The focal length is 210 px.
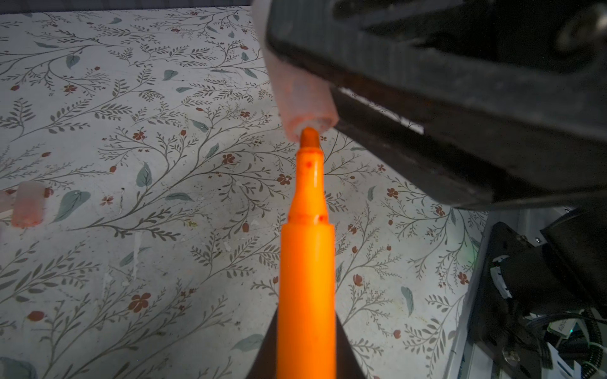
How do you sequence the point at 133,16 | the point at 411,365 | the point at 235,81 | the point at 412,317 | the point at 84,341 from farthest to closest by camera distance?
1. the point at 133,16
2. the point at 235,81
3. the point at 412,317
4. the point at 411,365
5. the point at 84,341

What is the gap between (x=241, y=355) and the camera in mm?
170

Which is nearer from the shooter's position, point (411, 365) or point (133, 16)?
point (411, 365)

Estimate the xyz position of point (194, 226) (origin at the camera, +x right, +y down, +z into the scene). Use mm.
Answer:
(-111, 35, 216)

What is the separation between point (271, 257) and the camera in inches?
8.61

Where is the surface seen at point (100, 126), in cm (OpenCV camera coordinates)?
(-24.0, -6.9, 25.0)

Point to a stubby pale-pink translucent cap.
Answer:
[302, 98]

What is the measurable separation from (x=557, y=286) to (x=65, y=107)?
0.572 m

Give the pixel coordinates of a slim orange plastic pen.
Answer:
(307, 279)

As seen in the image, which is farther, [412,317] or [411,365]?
[412,317]

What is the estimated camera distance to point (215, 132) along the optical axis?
0.959ft

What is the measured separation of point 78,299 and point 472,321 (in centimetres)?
37.2

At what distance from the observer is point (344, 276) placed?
0.228 metres

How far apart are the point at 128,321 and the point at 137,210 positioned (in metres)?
0.094

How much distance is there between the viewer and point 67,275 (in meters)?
0.169

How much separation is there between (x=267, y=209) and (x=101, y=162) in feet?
0.598

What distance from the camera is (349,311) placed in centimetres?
21.0

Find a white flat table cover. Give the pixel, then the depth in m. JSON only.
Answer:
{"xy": [131, 229], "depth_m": 0.199}

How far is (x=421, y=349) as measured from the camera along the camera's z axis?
20.8 cm

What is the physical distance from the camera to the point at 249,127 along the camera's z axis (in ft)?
1.035
